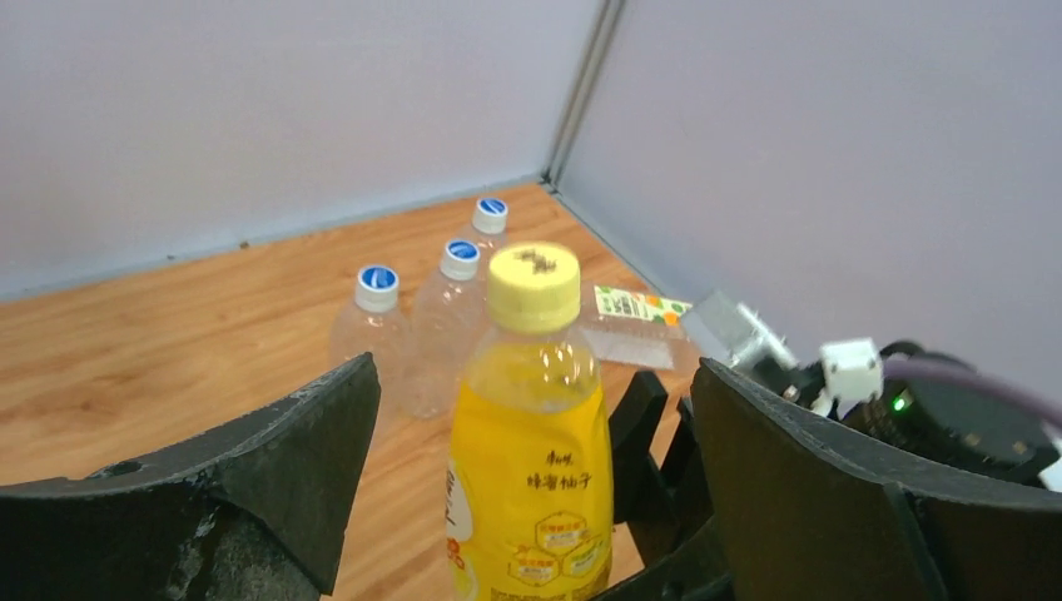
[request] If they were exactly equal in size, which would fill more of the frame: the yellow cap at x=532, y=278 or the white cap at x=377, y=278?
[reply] The yellow cap.
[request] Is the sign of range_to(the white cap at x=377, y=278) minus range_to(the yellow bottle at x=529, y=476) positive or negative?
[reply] Positive.
